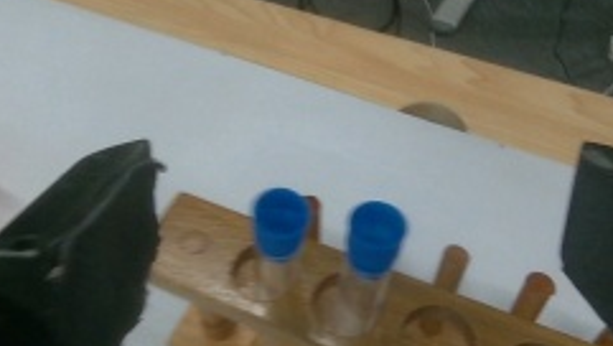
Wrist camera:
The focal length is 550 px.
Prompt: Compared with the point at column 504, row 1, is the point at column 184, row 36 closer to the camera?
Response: Yep

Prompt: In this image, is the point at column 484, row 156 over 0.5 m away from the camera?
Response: Nope

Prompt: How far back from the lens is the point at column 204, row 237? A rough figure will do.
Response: About 0.20 m

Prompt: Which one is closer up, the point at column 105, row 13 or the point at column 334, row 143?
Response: The point at column 334, row 143

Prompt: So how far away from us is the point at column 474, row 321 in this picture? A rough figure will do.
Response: About 0.17 m

